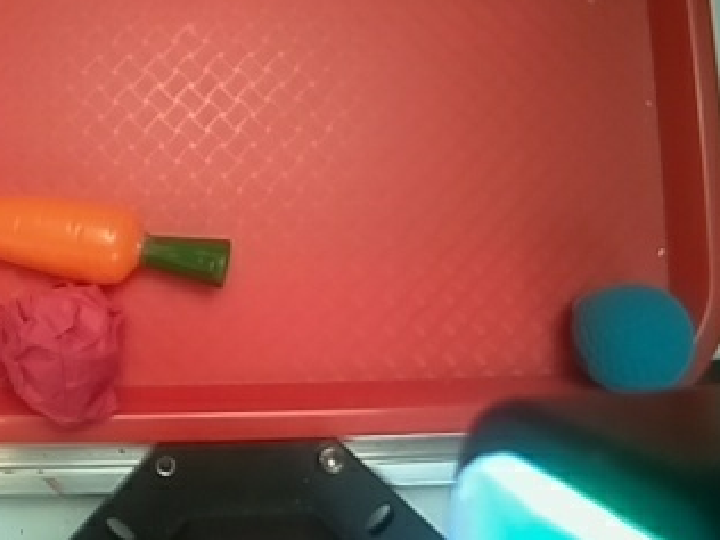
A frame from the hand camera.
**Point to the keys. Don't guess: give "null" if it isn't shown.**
null

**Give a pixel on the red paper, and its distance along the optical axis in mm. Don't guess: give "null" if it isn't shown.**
51,347, 230 mm

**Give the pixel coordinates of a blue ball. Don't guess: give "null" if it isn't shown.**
630,333

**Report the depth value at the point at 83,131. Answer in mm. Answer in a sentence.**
The camera is 271 mm from the point at 83,131.

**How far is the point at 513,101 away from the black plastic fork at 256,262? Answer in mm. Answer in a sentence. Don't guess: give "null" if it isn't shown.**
null

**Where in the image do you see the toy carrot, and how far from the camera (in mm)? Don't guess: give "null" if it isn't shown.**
51,238, 247 mm

